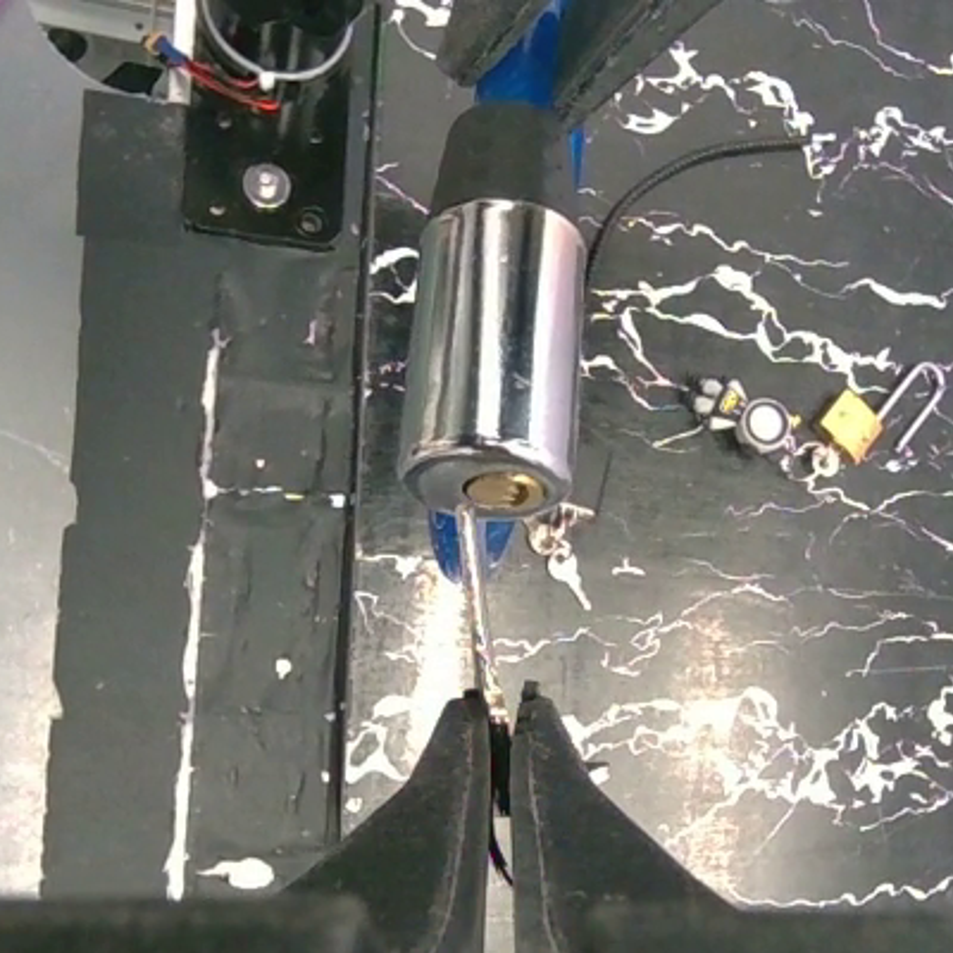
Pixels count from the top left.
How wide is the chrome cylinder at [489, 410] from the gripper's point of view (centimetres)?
2.3 cm

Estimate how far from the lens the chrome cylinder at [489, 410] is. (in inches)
5.3 in

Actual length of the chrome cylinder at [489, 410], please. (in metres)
0.044 m

